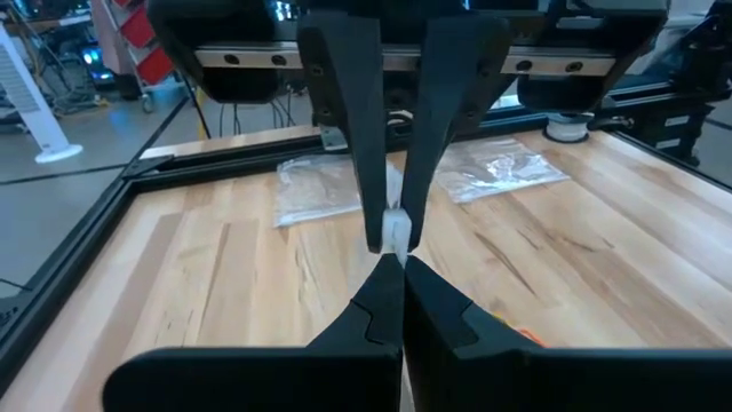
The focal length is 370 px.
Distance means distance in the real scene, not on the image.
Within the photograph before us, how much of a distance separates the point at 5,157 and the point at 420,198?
3890mm

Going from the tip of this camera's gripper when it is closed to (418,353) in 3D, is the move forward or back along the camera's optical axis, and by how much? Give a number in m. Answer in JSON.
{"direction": "back", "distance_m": 0.029}

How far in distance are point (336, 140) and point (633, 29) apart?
0.480m

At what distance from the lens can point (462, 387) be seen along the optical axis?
0.056 meters

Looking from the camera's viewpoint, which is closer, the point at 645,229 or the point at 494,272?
the point at 494,272

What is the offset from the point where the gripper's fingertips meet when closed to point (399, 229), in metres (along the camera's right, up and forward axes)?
(-0.001, 0.013, 0.004)

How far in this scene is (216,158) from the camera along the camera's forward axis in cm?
58.6

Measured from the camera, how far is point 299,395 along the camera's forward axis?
0.117 feet

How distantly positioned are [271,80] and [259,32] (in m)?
0.021

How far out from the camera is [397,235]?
0.113 m

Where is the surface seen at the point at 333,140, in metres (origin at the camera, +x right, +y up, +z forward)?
(-0.056, 0.110, 0.590)

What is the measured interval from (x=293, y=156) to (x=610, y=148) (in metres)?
0.467

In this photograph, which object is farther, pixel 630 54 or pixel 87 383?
pixel 87 383

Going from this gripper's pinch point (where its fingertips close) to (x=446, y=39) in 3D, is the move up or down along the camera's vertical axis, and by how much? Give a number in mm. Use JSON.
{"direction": "up", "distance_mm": 78}

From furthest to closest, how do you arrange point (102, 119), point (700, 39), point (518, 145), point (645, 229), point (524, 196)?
point (102, 119) > point (700, 39) > point (518, 145) > point (524, 196) > point (645, 229)

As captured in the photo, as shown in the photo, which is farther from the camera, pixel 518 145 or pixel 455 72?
pixel 518 145

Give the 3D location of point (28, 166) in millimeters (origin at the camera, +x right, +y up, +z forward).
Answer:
(-2429, 307, 2612)

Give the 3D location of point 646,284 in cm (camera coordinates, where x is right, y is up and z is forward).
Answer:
(24.0, -6.5, 31.7)

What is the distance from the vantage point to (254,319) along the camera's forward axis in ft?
1.052

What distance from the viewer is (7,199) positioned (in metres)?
2.203

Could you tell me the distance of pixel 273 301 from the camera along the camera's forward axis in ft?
1.106

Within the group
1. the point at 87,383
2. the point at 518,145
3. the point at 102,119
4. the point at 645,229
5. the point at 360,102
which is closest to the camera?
the point at 360,102

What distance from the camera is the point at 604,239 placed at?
1.216ft

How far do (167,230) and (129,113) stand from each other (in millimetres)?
3820

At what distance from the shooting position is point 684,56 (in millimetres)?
649

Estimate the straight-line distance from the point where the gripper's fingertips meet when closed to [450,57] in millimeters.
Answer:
76

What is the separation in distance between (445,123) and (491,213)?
12.78 inches
